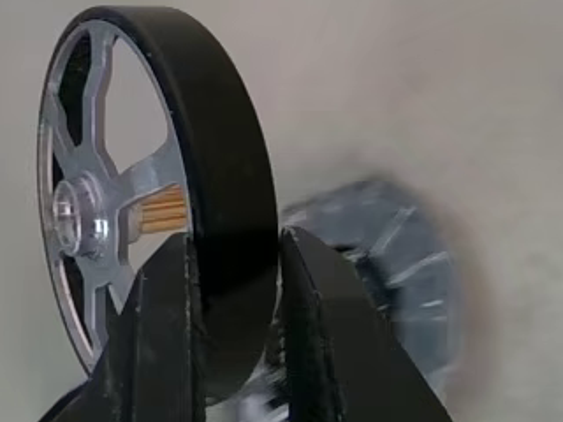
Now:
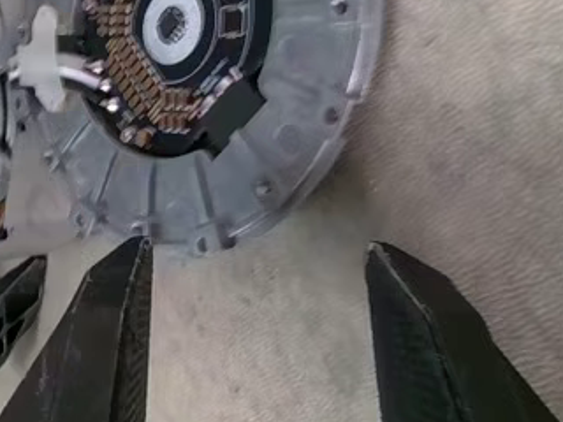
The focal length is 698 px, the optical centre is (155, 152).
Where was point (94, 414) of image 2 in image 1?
on the gripper
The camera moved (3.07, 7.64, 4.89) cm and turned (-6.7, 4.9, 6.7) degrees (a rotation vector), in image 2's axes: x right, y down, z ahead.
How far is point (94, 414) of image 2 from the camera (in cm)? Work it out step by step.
Same point in image 1: it moves with the camera, so can't triangulate
Depth by eye ≈ 6.4 cm
